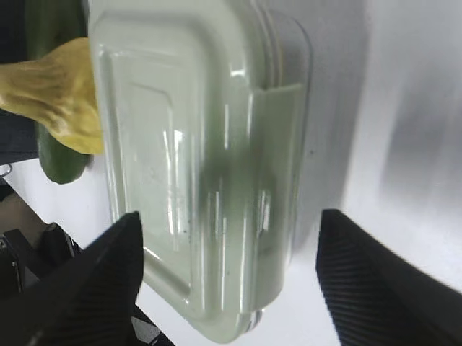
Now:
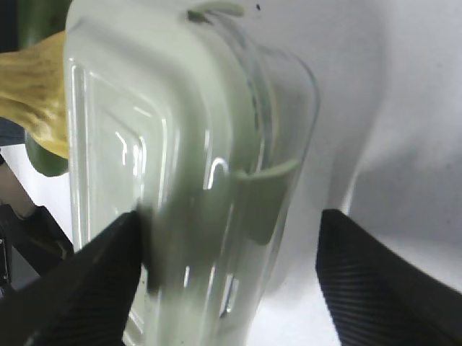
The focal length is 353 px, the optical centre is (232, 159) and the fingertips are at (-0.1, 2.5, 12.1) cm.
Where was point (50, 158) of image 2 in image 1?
[66, 158]
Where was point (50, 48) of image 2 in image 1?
[61, 56]
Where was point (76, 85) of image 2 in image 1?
[104, 71]
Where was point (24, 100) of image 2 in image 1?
[43, 99]
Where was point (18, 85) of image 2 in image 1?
[38, 86]
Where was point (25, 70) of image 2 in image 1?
[43, 73]
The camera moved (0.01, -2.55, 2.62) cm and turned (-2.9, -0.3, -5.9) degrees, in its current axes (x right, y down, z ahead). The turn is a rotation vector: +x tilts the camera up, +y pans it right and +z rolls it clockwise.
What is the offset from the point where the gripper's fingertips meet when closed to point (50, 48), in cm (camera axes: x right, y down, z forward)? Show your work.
In image 1: (61, 56)
Lens distortion: small
With the camera's turn undone = (61, 56) rotated by (2.9, 0.3, 5.9) degrees = (73, 19)
Disparity in y = 19 - 48 = -29 px
Pixels from centre = 19 - 159 = -140 px
Depth = (focal length * move down - pixels from centre * move ahead) / disparity = (353 * (-2.55) - (-140) * 2.62) / (-29) = (-900.15 - (-366.8)) / (-29) = -533.35 / (-29) = 18.4 cm
Right of the camera = (x - centre x) * depth / focal length = (50 - 232) * 18.4 / 353 = -9.5 cm
Down from the camera = (y - centre y) * depth / focal length = (48 - 159) * 18.4 / 353 = -5.8 cm
From the fingertips = (right, down, depth) - fingertips = (-9.5, -5.8, 18.4) - (-0.1, 2.5, 12.1) = (-9.4, -8.3, 6.3) cm
Would closing now pinch that exact spot? no
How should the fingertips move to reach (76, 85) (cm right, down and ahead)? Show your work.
In image 1: (104, 71)
Lens distortion: small
With the camera's turn undone = (104, 71) rotated by (2.9, 0.3, 5.9) degrees = (115, 39)
Disparity in y = 39 - 85 = -46 px
Pixels from centre = 39 - 159 = -120 px
Depth = (focal length * move down - pixels from centre * move ahead) / disparity = (353 * (-2.55) - (-120) * 2.62) / (-46) = (-900.15 - (-314.4)) / (-46) = -585.75 / (-46) = 12.7 cm
Right of the camera = (x - centre x) * depth / focal length = (76 - 232) * 12.7 / 353 = -5.6 cm
Down from the camera = (y - centre y) * depth / focal length = (85 - 159) * 12.7 / 353 = -2.7 cm
From the fingertips = (right, down, depth) - fingertips = (-5.6, -2.7, 12.7) - (-0.1, 2.5, 12.1) = (-5.5, -5.2, 0.6) cm
Would closing now pinch that exact spot? no
